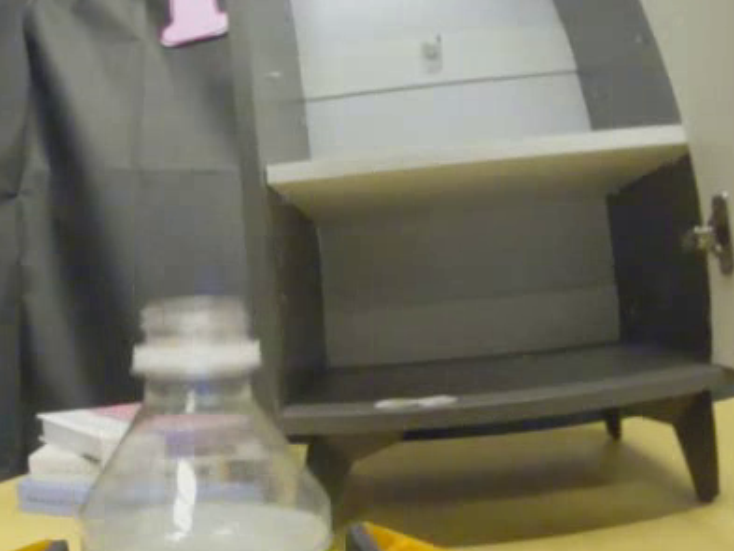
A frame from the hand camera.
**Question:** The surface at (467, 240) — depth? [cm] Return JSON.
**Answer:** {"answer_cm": 75.3}

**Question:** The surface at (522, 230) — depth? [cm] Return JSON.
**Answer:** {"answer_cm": 74.8}

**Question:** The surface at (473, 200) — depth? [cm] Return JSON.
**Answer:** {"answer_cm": 65.6}

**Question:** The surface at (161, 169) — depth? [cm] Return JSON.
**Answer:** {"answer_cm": 113.5}

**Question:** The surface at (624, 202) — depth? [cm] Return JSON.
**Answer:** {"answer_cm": 66.2}

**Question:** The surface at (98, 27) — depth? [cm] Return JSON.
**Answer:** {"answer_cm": 121.2}

